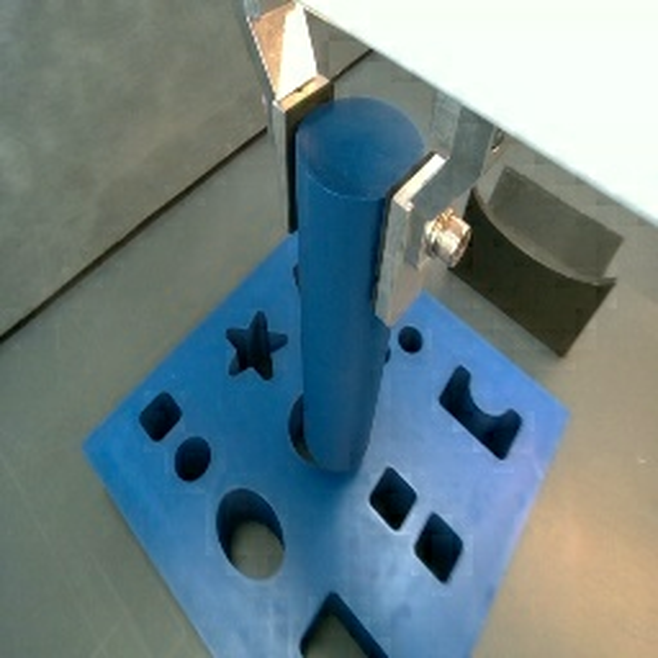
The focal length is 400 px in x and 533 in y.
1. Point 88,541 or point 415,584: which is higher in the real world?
point 415,584
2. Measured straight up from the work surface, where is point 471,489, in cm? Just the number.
4.9
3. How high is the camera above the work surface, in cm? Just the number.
28.3
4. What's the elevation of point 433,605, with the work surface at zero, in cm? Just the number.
4.8
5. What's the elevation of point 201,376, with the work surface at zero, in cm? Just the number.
5.0
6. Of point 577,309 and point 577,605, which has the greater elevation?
point 577,309
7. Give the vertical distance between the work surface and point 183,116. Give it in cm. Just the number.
4.4
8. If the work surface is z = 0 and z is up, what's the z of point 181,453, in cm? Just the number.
4.5
